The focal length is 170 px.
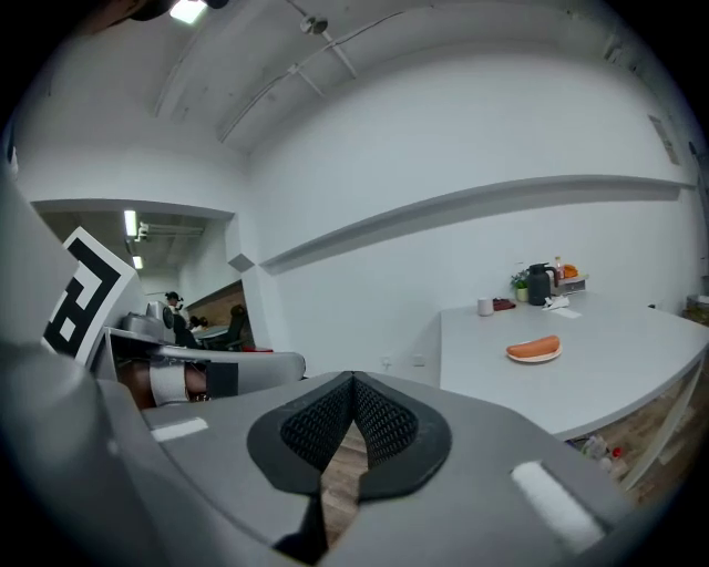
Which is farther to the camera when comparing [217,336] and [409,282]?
[217,336]

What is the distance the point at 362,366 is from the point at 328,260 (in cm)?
98.0

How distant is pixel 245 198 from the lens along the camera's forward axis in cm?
160.5

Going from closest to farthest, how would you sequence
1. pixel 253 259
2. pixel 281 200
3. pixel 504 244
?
1. pixel 504 244
2. pixel 281 200
3. pixel 253 259

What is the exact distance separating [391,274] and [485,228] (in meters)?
0.710

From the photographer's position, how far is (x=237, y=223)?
5.016 feet

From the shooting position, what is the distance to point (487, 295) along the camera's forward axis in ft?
3.005

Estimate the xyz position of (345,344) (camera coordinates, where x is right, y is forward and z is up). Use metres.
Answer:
(-0.092, 1.463, -0.537)

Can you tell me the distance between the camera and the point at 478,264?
3.052ft

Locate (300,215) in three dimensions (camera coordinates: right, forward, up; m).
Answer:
(-0.478, 1.370, 0.617)

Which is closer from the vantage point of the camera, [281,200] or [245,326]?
[281,200]

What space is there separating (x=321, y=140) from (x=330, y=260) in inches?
43.35

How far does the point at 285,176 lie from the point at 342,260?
1.053m

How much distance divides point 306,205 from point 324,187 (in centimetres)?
22.0

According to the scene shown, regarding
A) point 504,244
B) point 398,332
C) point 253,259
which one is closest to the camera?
point 504,244

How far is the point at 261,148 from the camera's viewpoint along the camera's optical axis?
61.94 inches

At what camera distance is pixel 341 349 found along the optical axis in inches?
58.54

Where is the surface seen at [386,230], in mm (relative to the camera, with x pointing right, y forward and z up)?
(227, 1191, 404)

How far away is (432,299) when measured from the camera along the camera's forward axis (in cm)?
109.0

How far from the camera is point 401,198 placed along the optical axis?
98.6 centimetres

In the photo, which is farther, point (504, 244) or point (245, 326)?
point (245, 326)

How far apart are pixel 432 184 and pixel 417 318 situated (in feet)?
2.948

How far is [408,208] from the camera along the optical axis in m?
1.033
